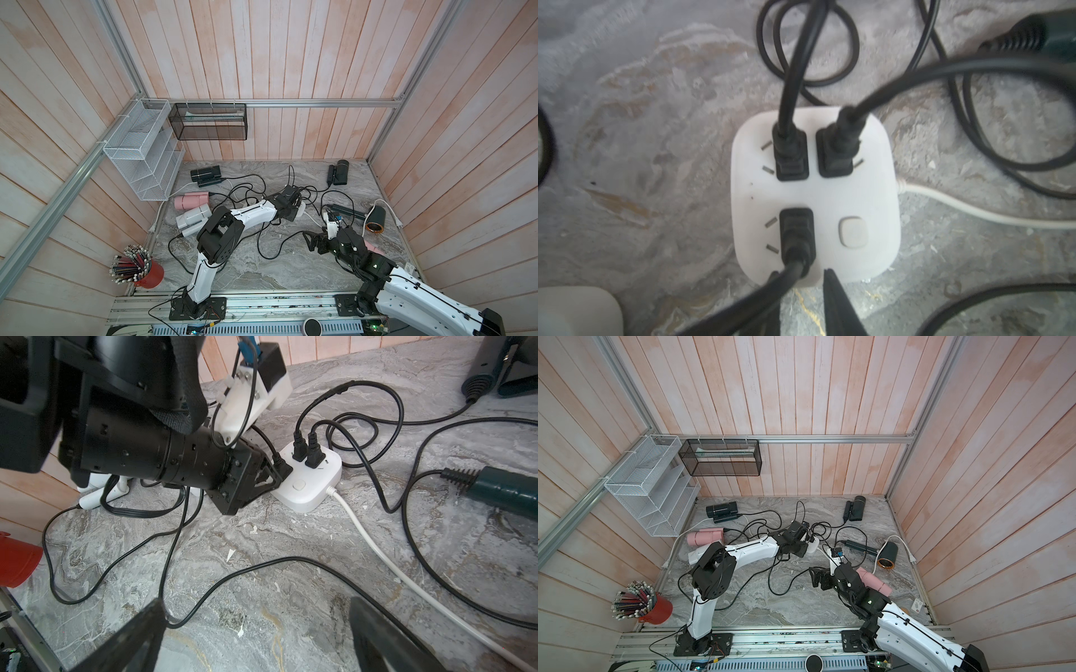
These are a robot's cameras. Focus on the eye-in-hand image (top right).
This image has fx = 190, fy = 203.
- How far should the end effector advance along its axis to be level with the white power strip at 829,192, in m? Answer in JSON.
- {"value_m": 0.030}
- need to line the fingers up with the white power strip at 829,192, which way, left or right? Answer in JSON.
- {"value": "right"}
